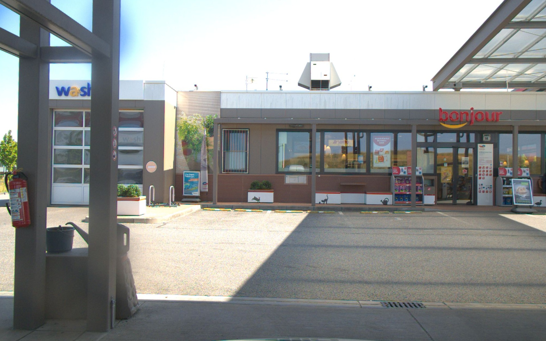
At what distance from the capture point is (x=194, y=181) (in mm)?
18219

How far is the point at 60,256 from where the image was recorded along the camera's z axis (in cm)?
457

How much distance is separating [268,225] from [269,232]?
1.26m

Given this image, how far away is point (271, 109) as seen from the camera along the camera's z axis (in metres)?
18.7

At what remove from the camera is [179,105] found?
1882 cm

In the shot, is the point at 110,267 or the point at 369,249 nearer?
the point at 110,267

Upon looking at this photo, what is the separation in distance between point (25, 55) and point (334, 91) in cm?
1526

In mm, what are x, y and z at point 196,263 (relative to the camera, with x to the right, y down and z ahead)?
(-1299, 1479, 7407)

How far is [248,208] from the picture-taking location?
16903mm

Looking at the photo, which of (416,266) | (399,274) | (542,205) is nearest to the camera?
(399,274)

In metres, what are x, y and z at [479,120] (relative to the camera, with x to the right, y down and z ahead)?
(7.39, -1.63, 16.78)

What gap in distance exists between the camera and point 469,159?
1849cm

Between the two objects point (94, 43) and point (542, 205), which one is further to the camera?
point (542, 205)

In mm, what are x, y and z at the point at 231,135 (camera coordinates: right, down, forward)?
(-2148, -1420, 21540)

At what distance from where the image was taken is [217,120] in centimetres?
1715

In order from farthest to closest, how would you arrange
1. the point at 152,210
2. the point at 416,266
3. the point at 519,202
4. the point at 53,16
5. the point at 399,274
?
the point at 519,202 > the point at 152,210 > the point at 416,266 > the point at 399,274 > the point at 53,16

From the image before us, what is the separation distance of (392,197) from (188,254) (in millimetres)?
11521

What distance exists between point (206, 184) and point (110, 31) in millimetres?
14502

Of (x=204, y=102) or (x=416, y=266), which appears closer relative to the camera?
(x=416, y=266)

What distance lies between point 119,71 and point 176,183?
576 inches

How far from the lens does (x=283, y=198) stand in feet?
61.0

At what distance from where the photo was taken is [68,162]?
20.1 metres

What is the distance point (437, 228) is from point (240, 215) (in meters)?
6.09
